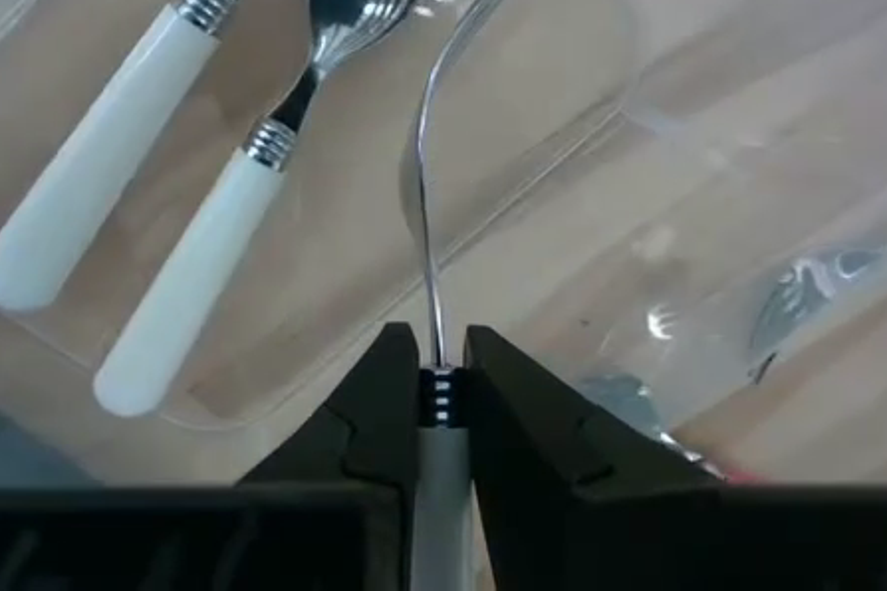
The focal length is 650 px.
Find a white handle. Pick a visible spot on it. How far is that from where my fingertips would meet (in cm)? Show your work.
Where the fingertips would meet: pixel (440, 352), depth ≈ 11.0 cm
White handle: pixel (32, 254), depth ≈ 15.0 cm
Ahead = object depth − fingertip depth = 15.0 − 11.0 = 4.0 cm
Right of the fingertips ≈ -9.2 cm
Down from the fingertips ≈ -1.6 cm
Distance = √(ahead² + right² + down²) = √(4.0² + (-9.2)² + (-1.6)²) = 10.2 cm
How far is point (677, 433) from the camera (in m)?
0.241
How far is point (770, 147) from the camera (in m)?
0.192
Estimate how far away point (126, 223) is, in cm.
16.6
